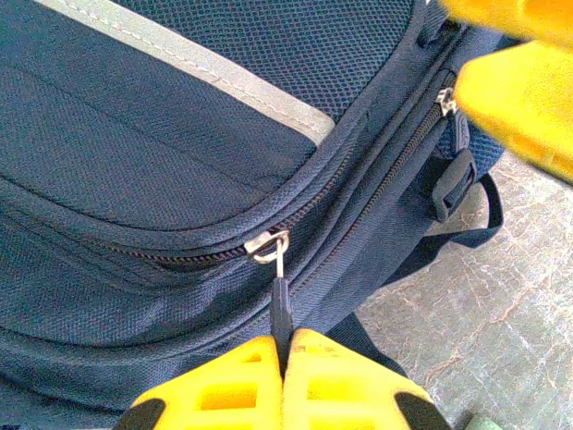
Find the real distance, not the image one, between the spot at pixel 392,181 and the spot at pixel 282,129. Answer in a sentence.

The Euclidean distance from the spot at pixel 392,181 to the spot at pixel 282,129 measures 5.9 centimeters.

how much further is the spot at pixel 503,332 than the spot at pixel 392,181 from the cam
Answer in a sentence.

Behind the spot at pixel 392,181, at a greater camera distance, sits the spot at pixel 503,332, by 8.5 centimeters.

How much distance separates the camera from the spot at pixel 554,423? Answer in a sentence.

From where the picture was taken, the spot at pixel 554,423 is about 23.4 centimeters away.

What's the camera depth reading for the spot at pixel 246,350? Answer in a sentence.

The spot at pixel 246,350 is at a depth of 8.0 centimeters.

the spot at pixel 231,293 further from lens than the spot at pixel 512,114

Yes

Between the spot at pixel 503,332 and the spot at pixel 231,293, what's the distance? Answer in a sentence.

The straight-line distance between the spot at pixel 503,332 and the spot at pixel 231,293 is 20.6 centimeters.

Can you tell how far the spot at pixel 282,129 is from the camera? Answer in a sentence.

The camera's distance to the spot at pixel 282,129 comes out to 12.7 centimeters.

